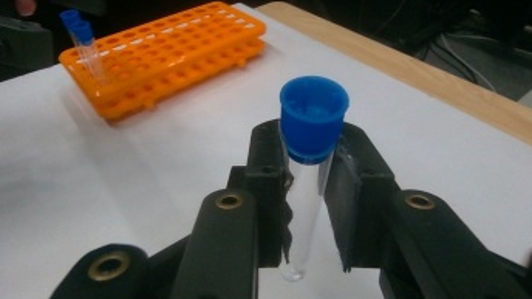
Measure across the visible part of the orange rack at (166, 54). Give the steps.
True size ≈ 23.4 cm
Edges: (80, 88), (264, 27)
Size in the image = √((264 - 80)² + (88 - 27)²) = 194 px
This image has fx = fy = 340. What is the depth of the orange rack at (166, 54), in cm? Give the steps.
Depth = focal length × true size / size in the image = 340 × 23.4 / 194 = 41.0 cm
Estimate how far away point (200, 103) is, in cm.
40.9
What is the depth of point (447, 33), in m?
1.81
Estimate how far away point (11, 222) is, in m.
0.29
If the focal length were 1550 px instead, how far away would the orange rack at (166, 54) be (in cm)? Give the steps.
Depth = focal length × true size / size in the image = 1550 × 23.4 / 194 = 187.0 cm
